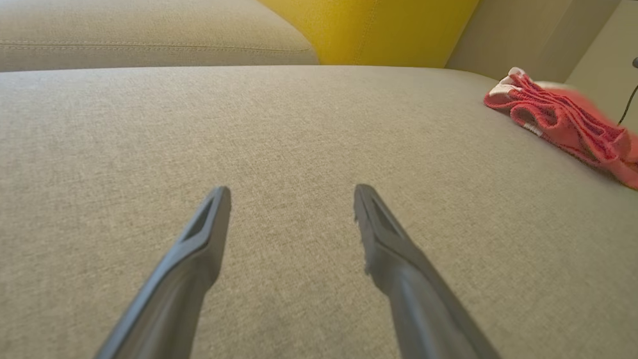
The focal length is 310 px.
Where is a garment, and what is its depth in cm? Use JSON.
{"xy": [578, 129], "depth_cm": 29.4}
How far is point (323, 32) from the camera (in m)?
0.644
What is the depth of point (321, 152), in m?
0.207
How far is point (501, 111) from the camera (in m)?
0.367
